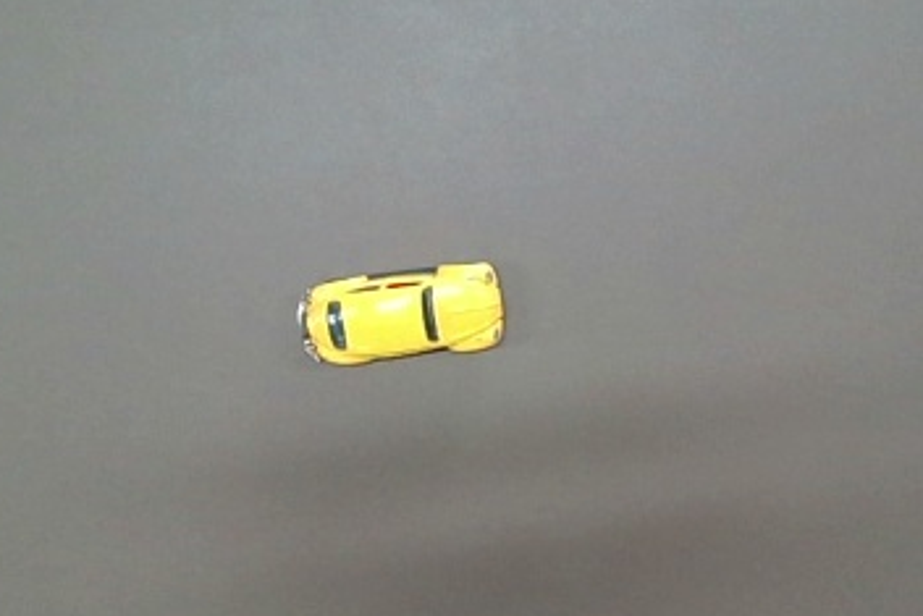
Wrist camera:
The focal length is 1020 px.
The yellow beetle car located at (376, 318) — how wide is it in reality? Width-wise, the yellow beetle car located at (376, 318) comes in at 4.7 centimetres.
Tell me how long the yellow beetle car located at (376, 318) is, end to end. Measured along its longest side, the yellow beetle car located at (376, 318) is about 10.8 centimetres.
